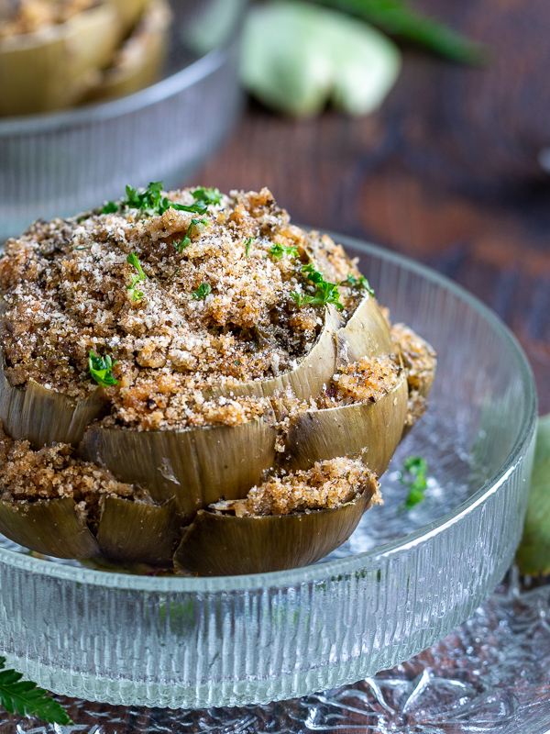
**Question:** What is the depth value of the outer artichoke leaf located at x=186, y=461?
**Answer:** Approximately 0.334 m.

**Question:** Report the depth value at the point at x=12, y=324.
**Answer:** It's about 0.349 m away.

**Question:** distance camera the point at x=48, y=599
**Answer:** About 0.331 m.

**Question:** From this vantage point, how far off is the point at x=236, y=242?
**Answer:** Around 0.357 m.

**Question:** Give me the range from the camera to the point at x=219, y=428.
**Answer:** Depth: 0.332 m.

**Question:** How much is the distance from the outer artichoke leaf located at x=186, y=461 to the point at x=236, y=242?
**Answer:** Roughly 0.056 m in a straight line.

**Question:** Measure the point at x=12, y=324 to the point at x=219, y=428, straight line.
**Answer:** About 0.057 m, straight-line.

